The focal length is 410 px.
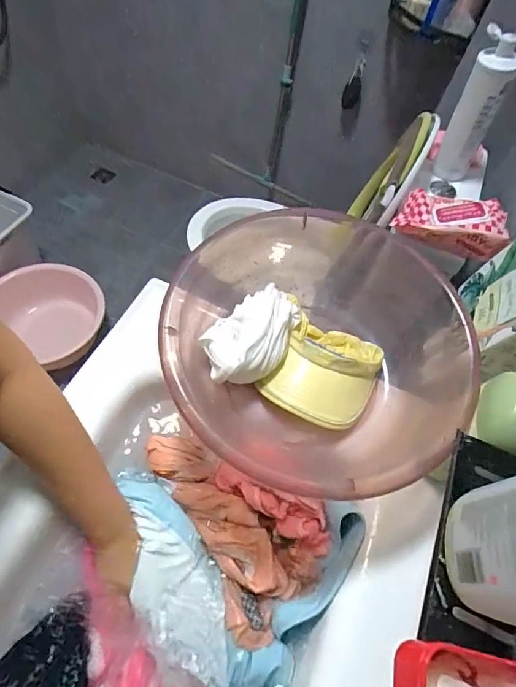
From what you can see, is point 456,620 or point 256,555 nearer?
point 456,620

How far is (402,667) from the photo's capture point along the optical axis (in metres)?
0.27

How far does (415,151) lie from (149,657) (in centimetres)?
94.2

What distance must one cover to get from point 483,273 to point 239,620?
535 millimetres

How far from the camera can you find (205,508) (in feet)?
1.64

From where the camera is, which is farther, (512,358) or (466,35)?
(466,35)

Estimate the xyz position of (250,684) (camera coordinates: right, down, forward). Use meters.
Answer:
(-0.008, 0.344, 0.422)

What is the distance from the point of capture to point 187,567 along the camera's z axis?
18.44 inches

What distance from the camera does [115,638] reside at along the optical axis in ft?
1.44

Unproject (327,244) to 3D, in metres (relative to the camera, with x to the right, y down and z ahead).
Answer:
(0.095, -0.135, 0.564)

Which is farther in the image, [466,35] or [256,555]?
[466,35]

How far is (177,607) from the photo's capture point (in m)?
0.45

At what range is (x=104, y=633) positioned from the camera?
0.44 m

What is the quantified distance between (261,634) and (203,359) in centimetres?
30.3

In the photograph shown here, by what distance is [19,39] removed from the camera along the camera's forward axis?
1.20 m

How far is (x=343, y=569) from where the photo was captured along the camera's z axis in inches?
18.12

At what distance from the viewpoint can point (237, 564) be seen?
0.47 meters

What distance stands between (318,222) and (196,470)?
35.3 cm

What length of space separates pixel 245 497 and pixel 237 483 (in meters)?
0.02

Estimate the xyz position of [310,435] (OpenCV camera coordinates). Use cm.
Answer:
(6.3, 11.0, 50.3)

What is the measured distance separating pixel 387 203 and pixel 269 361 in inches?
19.10

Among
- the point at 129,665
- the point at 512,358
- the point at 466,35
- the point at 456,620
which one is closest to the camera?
the point at 456,620

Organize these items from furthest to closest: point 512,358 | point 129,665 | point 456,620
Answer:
point 512,358, point 129,665, point 456,620
